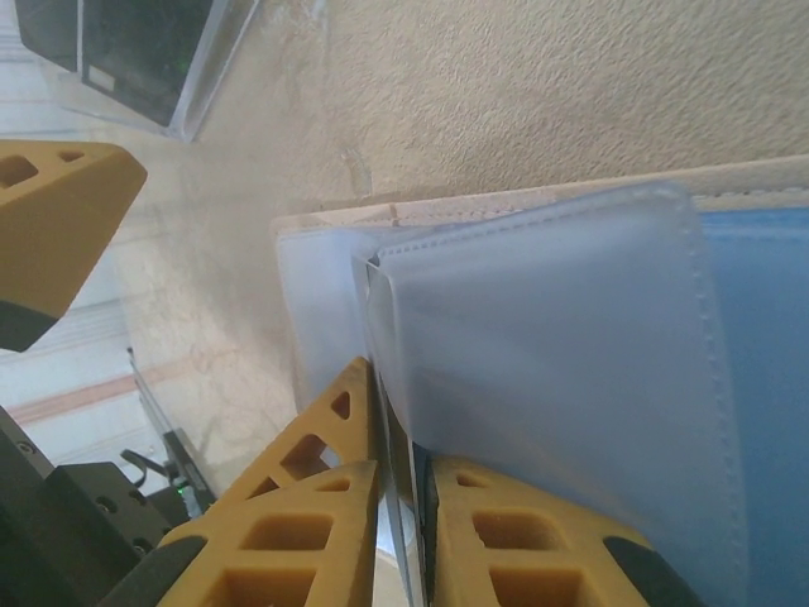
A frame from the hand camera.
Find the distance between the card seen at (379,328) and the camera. 10.3 cm
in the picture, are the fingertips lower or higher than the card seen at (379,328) lower
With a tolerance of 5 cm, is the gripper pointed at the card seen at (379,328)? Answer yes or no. yes
